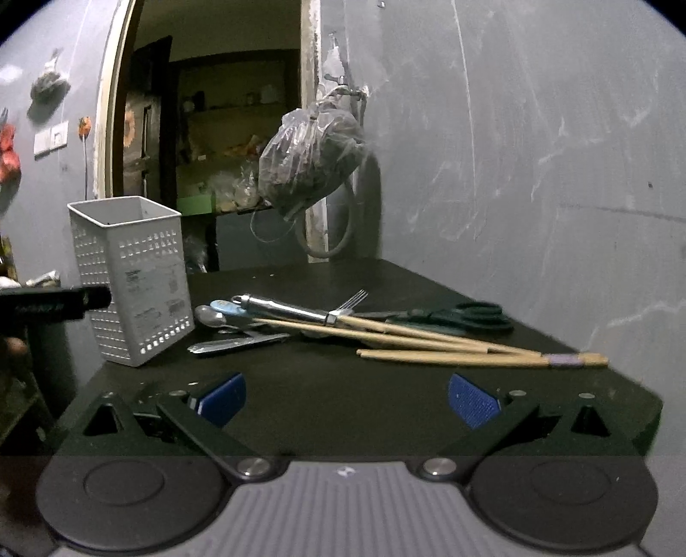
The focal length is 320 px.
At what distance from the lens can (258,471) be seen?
53 millimetres

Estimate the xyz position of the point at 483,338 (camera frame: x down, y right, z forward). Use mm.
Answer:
(40, 141, 311)

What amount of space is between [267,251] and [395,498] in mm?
1331

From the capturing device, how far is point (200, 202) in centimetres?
188.1

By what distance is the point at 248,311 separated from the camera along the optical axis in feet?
1.095

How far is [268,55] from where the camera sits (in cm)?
174.6

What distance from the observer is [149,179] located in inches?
55.39

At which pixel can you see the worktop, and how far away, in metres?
[326,386], 0.242 metres

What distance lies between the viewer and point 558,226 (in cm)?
27.7

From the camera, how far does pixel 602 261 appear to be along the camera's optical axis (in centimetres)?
22.8

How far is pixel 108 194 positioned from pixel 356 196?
83.0 cm

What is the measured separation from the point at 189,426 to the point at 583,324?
0.335m

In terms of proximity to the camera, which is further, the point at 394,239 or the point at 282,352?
the point at 394,239

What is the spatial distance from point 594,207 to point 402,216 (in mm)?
449

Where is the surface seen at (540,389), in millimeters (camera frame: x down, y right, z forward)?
(71, 151, 212)

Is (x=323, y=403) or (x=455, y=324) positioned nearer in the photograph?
(x=323, y=403)

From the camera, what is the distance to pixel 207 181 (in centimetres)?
194.1

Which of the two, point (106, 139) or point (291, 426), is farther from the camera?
point (106, 139)
